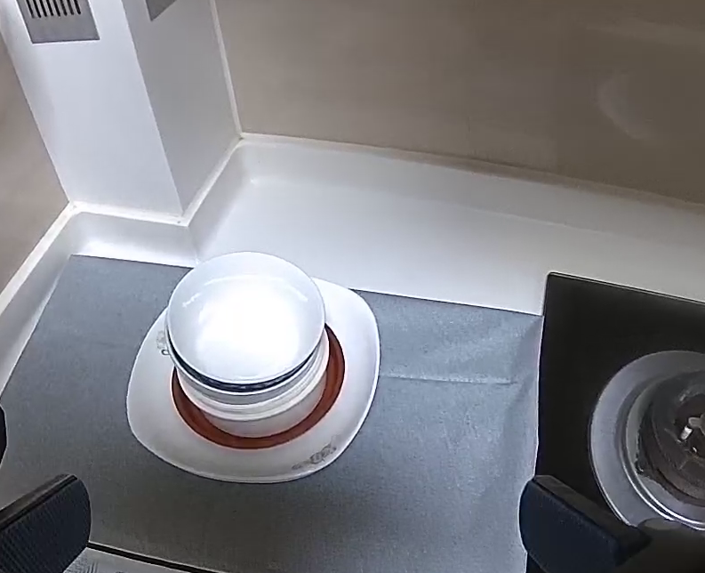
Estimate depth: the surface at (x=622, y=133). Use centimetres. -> Maybe 60.4cm.
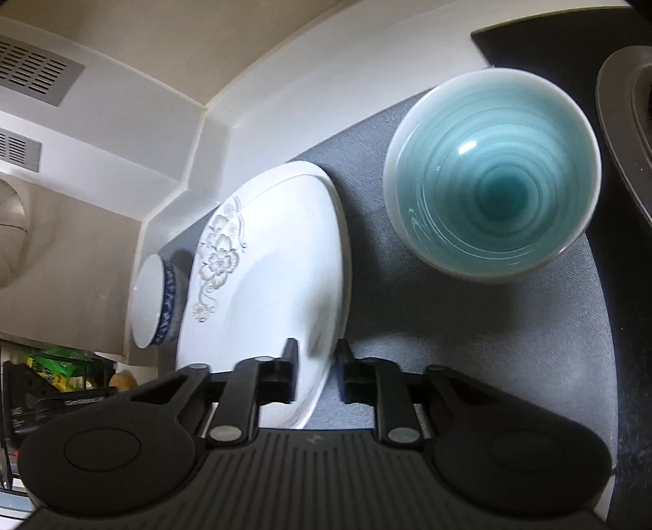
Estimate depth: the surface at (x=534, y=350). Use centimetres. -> Maybe 12.7cm.
